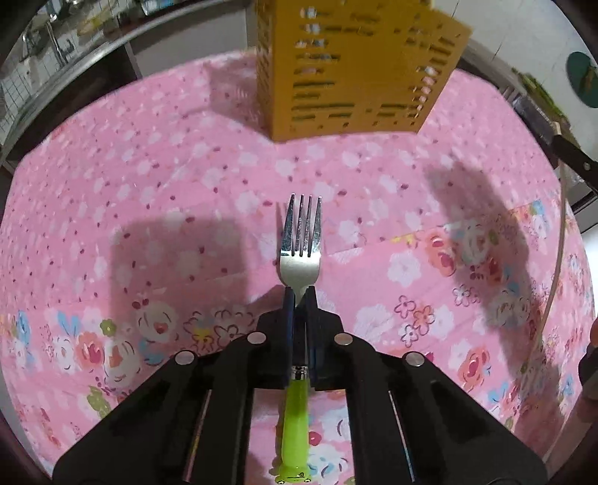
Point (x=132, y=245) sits 130 mm from the camera.
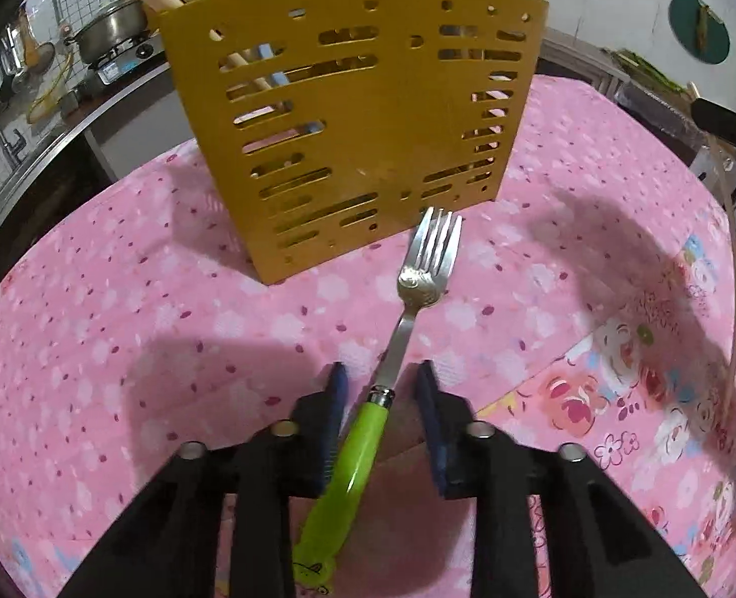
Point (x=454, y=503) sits 97 mm from the camera.
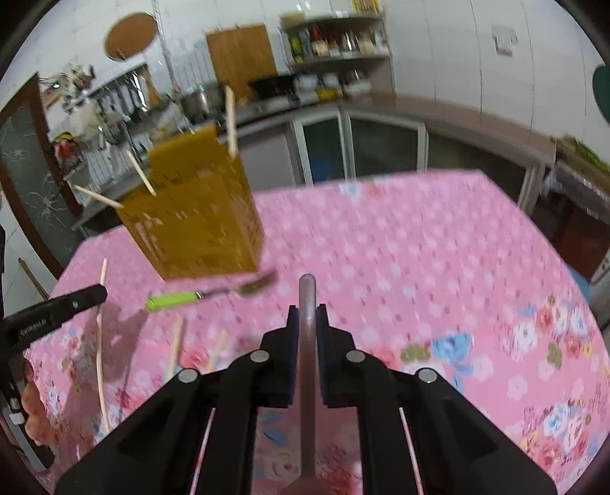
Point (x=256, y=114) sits 995 mm from the camera.
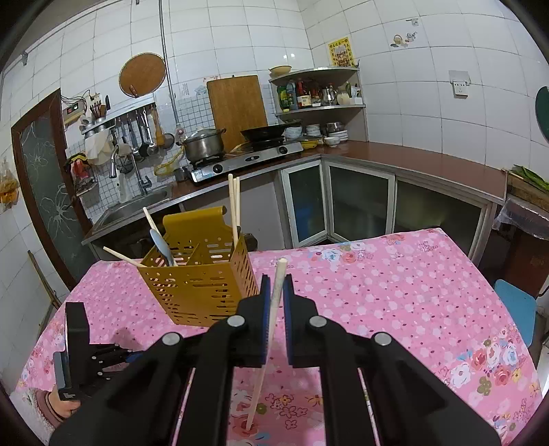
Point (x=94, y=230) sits 861 mm from the camera.
